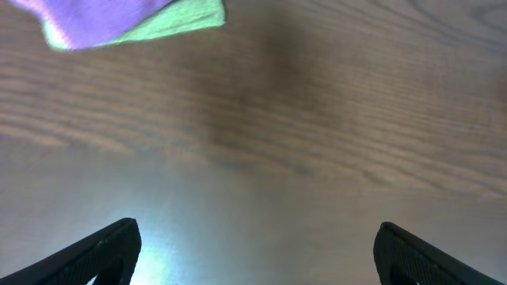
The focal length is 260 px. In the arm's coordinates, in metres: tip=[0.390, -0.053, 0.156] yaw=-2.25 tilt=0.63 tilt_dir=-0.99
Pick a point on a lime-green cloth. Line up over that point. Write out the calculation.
Lime-green cloth: pixel (188, 15)
Where the gripper would land: (218, 198)
Offset right in the picture ≈ -0.037 m
Offset up in the picture ≈ 0.177 m
Picture right, in the arm's axes = (cos(yaw), sin(yaw)) = (cos(-2.25), sin(-2.25)) = (-0.628, -0.778)
Picture up, in the arm's axes = (-sin(yaw), cos(yaw)) = (0.778, -0.628)
Move = offset right * picture right + offset up * picture up = -0.037 * (-0.628, -0.778) + 0.177 * (0.778, -0.628) = (0.161, -0.082) m
Target = tip + move = (0.390, -0.053) + (0.161, -0.082) = (0.551, -0.135) m
Length of the move = sqrt(0.161^2 + (-0.082)^2) = 0.181 m
Lined up to begin with (within 0.02 m)? 0.181 >= 0.02, so no
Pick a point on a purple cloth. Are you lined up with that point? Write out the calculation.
Purple cloth: pixel (90, 22)
Where the gripper would land: (218, 198)
Offset right in the picture ≈ -0.103 m
Offset up in the picture ≈ 0.133 m
Picture right, in the arm's axes = (cos(yaw), sin(yaw)) = (cos(-2.25), sin(-2.25)) = (-0.628, -0.778)
Picture up, in the arm's axes = (-sin(yaw), cos(yaw)) = (0.778, -0.628)
Move = offset right * picture right + offset up * picture up = -0.103 * (-0.628, -0.778) + 0.133 * (0.778, -0.628) = (0.168, -0.003) m
Target = tip + move = (0.390, -0.053) + (0.168, -0.003) = (0.558, -0.056) m
Length of the move = sqrt(0.168^2 + (-0.003)^2) = 0.168 m
Lined up (within 0.02 m)? 0.168 >= 0.02, so no
